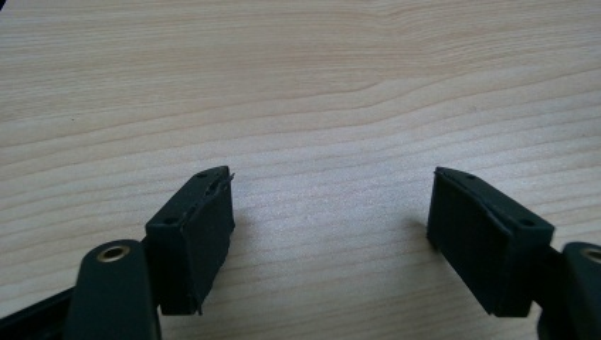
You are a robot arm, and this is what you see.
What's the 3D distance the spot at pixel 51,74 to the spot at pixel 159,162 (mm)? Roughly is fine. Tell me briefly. Estimated: 90 millimetres.
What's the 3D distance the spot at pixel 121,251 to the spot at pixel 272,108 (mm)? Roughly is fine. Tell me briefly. Estimated: 122 millimetres.
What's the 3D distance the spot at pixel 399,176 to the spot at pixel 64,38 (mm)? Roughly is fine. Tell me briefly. Estimated: 214 millimetres.
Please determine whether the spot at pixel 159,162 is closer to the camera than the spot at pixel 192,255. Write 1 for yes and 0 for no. 0
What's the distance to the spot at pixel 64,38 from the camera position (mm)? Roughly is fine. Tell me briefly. Maybe 186 millimetres.
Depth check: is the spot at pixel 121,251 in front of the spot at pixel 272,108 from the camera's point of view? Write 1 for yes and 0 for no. 1
